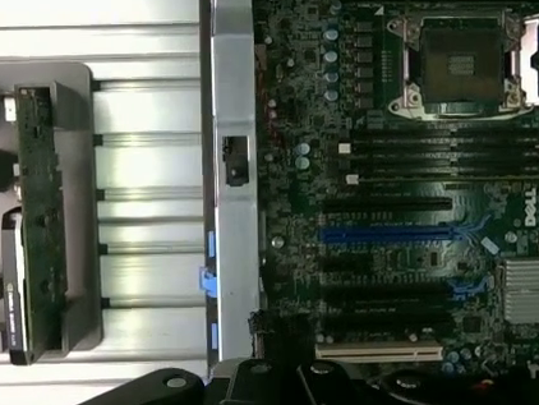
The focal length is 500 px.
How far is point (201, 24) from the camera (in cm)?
34.9
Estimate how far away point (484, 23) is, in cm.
34.8
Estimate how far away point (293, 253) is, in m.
0.351
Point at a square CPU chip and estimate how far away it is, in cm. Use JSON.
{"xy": [463, 59], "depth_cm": 34.7}
